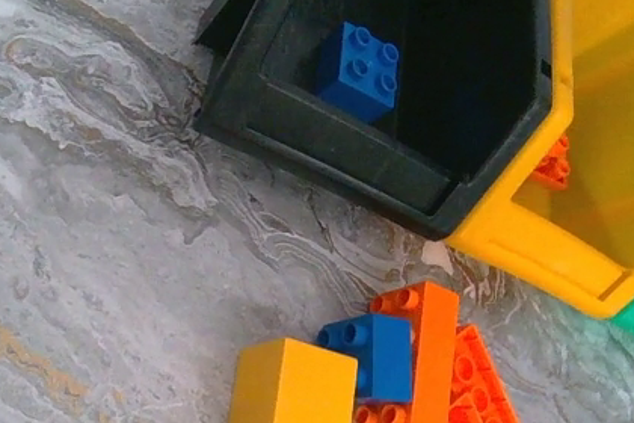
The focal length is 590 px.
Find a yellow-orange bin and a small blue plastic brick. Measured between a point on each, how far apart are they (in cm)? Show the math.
Yellow-orange bin: pixel (631, 44), depth ≈ 32.8 cm
Small blue plastic brick: pixel (376, 339), depth ≈ 21.9 cm
Offset across the image ≈ 22.9 cm
Depth offset = 32.8 - 21.9 = 10.9 cm
Distance = sqrt(offset across the image^2 + depth offset^2) = sqrt(22.9^2 + 10.9^2) = 25.4 cm
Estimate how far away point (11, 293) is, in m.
0.188
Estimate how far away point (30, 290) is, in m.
0.191
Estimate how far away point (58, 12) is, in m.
0.215
